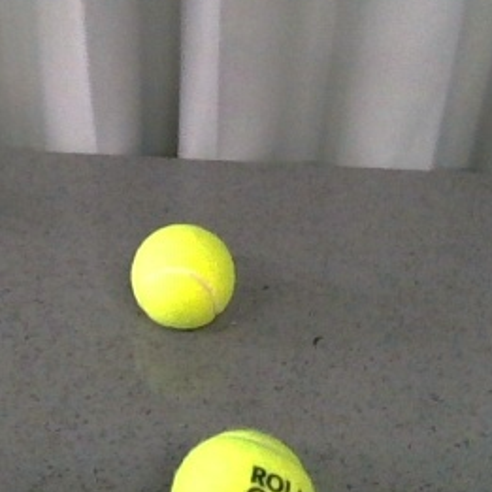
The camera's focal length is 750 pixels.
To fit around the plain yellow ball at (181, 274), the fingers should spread 0.068 m.
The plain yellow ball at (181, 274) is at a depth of 0.464 m.
